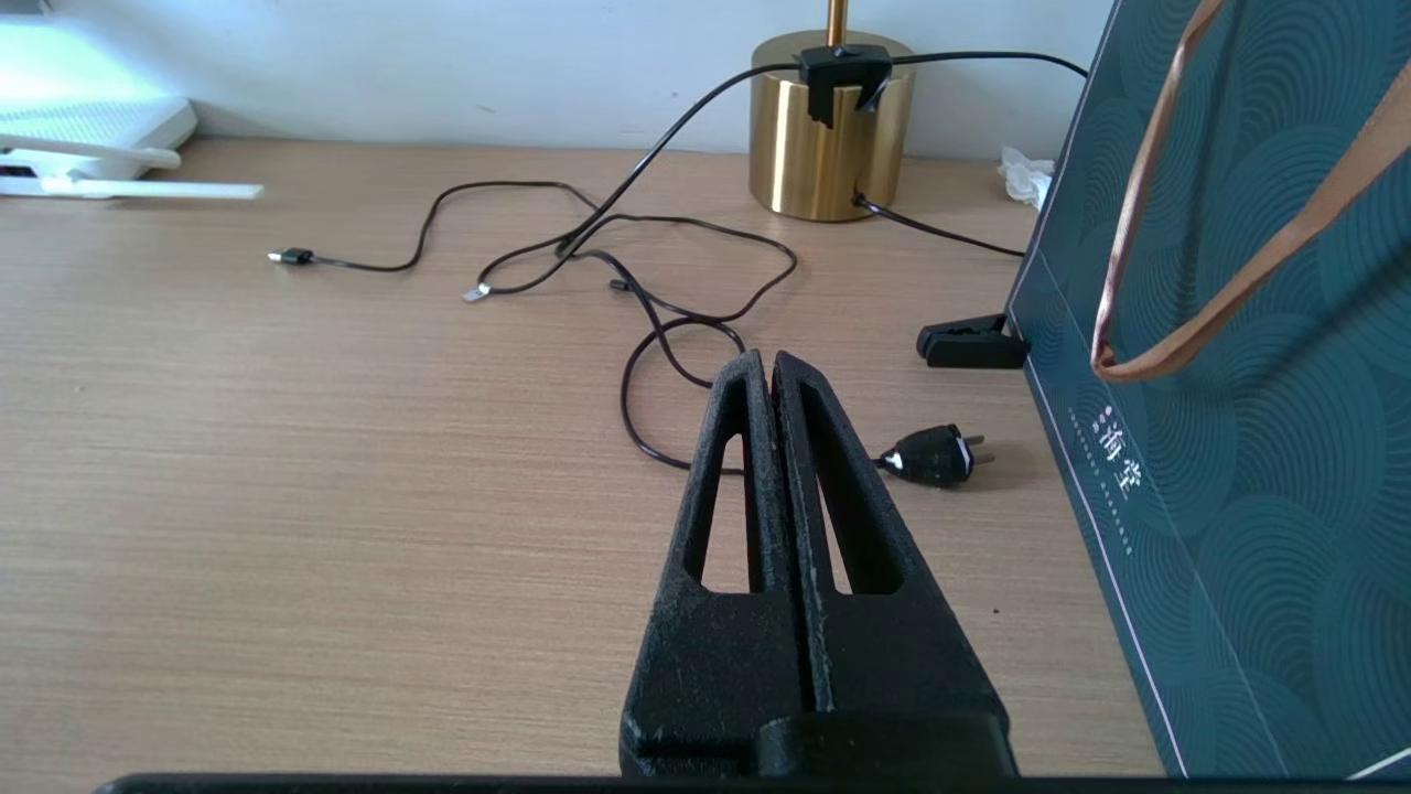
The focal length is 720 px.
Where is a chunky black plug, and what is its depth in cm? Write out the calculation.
Pixel: (936, 455)
Edge pixels: (925, 429), (943, 487)
Apparent span = sqrt((943 - 925)^2 + (487 - 429)^2) = 61 px
Real span ≈ 3.1 cm
Depth = focal length * real span / apparent span = 720 * 3.1 / 61 = 36.6 cm
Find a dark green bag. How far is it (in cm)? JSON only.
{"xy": [1246, 441], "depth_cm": 24.4}
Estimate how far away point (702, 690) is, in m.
0.069
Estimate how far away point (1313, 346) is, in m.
0.215
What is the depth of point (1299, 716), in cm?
21.8
